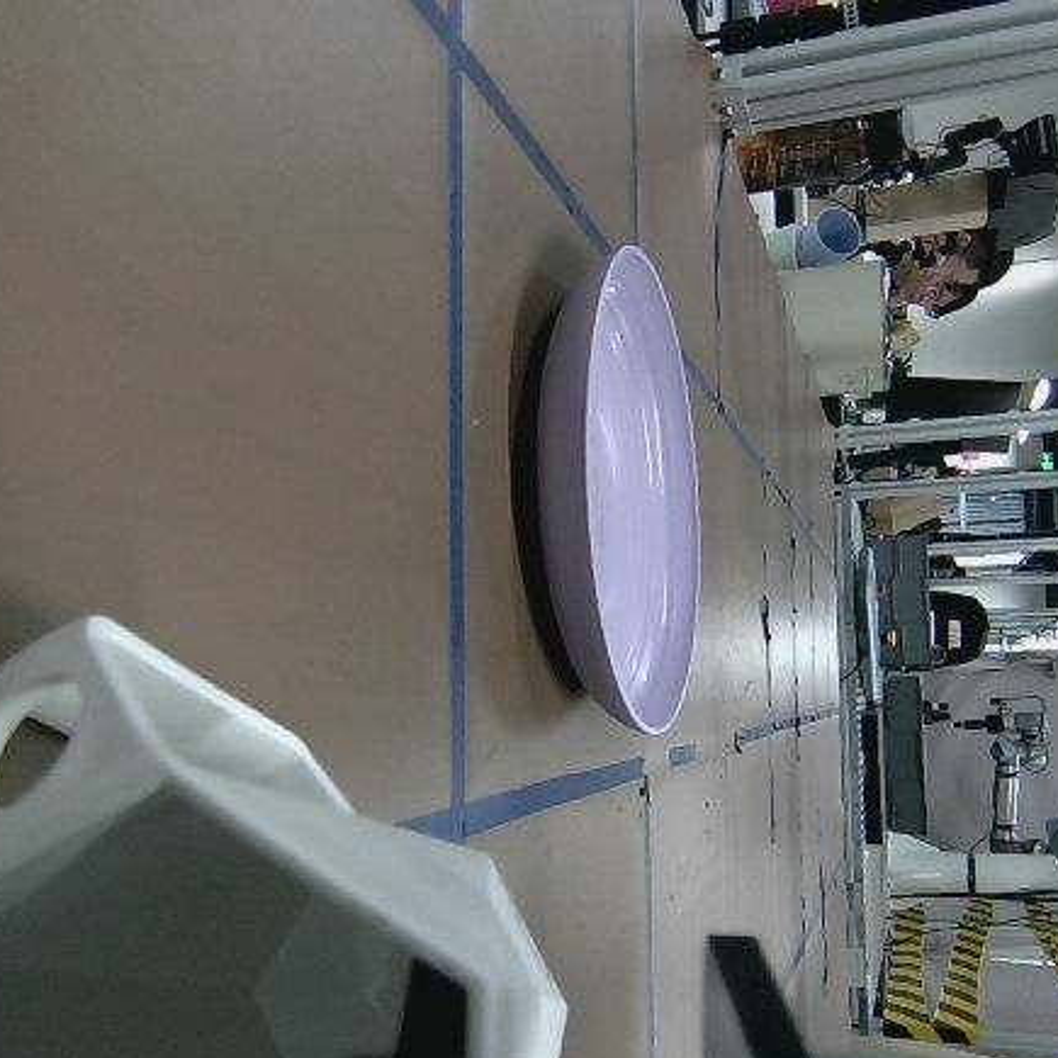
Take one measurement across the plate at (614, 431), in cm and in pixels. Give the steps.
Physical span ≈ 17.4 cm
Edge pixels: (607, 259), (627, 723)
Span in pixels = √((627 − 607)² + (723 − 259)²) = 464 px
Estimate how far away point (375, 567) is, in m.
0.288
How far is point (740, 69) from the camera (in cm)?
77.2
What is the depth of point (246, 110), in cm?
23.8
